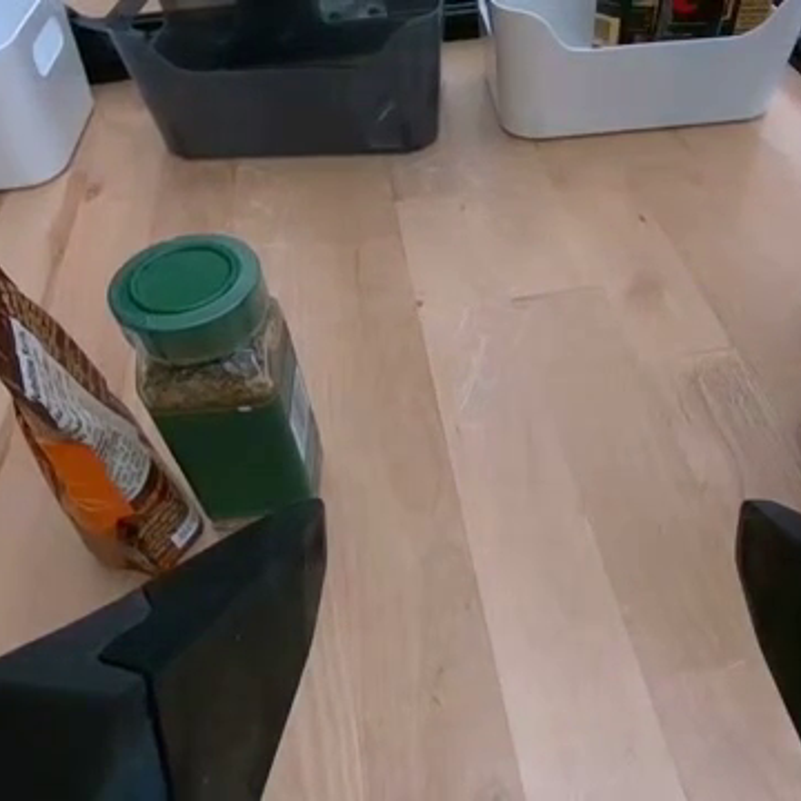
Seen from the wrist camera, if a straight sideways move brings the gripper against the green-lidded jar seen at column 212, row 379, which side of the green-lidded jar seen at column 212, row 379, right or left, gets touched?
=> right
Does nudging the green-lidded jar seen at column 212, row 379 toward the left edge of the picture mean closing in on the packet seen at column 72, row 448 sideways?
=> yes
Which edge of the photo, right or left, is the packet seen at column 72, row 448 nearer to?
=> left
